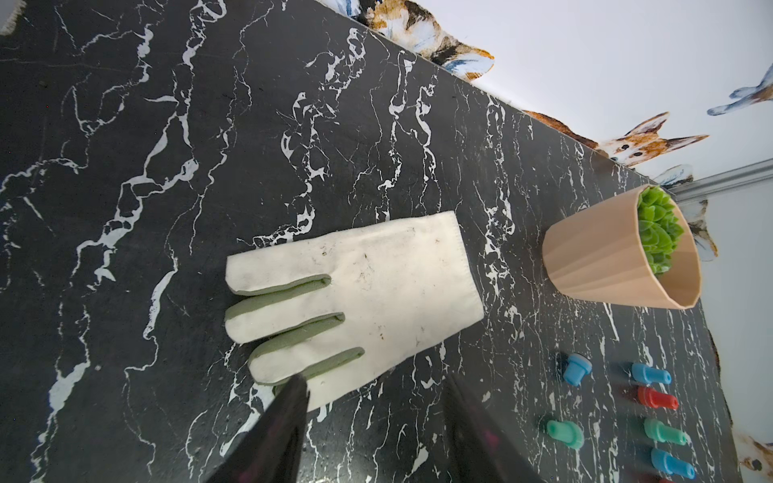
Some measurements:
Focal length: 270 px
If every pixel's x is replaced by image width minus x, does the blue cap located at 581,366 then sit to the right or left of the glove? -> left
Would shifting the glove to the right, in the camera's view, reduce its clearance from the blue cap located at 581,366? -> yes
